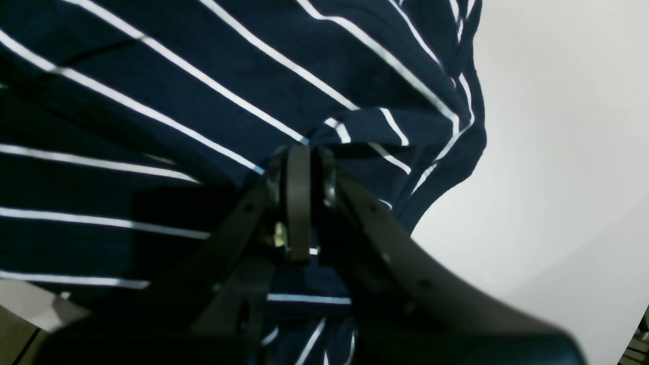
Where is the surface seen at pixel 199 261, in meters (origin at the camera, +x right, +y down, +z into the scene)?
(-0.027, 0.017, 0.062)

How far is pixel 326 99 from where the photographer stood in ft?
0.436

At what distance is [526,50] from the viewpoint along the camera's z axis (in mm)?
192

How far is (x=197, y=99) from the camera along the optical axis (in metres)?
0.116

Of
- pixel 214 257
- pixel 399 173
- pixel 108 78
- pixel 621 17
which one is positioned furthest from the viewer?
pixel 621 17

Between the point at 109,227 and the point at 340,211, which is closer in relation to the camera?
the point at 340,211

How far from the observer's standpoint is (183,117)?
0.114m

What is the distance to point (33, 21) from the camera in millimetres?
96

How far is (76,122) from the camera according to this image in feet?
0.346

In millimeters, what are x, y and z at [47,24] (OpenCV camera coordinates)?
(-97, -55, 97)

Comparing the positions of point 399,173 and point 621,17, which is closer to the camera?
point 399,173

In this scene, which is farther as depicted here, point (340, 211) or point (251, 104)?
point (251, 104)

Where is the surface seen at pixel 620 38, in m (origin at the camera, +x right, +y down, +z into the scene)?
(0.231, -0.112, 0.213)

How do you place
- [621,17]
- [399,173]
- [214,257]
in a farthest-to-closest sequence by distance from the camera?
[621,17]
[399,173]
[214,257]

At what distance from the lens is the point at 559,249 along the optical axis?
23.2cm

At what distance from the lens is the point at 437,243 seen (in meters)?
0.197

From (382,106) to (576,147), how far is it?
18.7 centimetres

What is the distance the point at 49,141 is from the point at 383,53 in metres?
0.141

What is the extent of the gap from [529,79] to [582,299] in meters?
0.208

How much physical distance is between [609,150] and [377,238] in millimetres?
278

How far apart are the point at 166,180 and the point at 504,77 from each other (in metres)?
0.215

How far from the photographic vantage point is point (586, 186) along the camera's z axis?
228 mm

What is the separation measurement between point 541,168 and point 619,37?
4.71 inches
